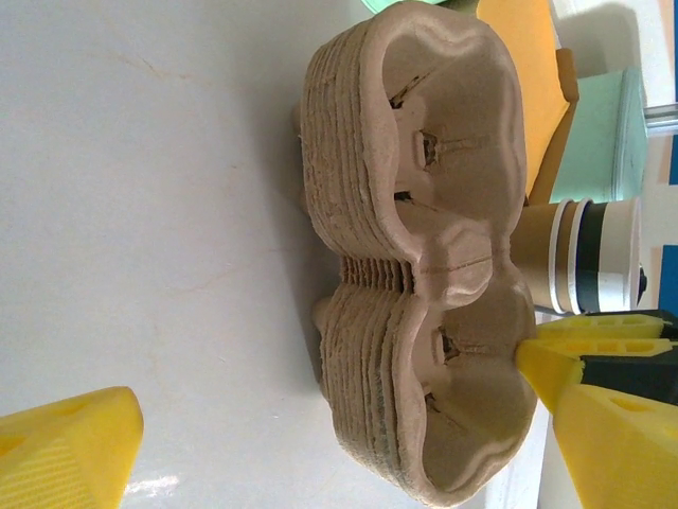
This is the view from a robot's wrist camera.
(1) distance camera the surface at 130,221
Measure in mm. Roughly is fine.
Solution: ~159 mm
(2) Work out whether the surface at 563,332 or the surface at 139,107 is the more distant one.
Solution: the surface at 563,332
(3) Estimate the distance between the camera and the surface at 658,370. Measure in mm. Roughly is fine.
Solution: ~161 mm
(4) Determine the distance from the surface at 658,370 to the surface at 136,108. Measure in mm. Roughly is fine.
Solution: ~226 mm
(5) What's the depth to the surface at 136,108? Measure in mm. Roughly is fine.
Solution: ~158 mm
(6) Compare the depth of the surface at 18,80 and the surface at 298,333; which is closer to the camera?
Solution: the surface at 18,80
